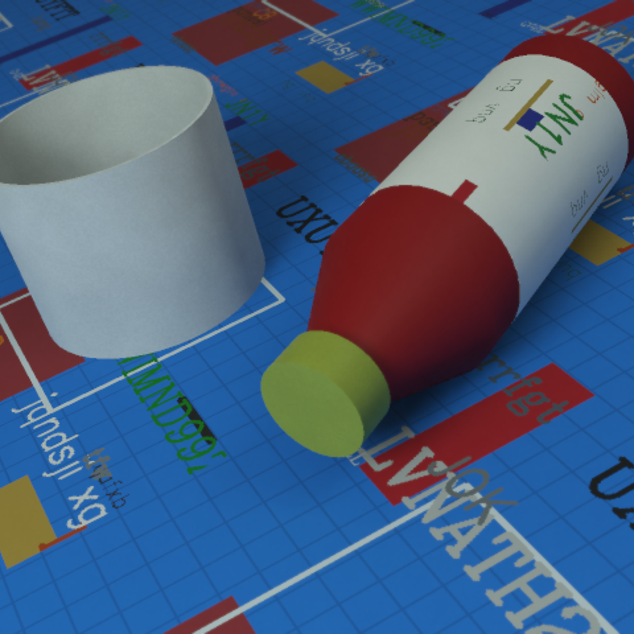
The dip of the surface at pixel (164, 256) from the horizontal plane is 89°.
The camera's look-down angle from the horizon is 33°.
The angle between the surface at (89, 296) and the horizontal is 89°.
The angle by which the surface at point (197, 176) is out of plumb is 1°.
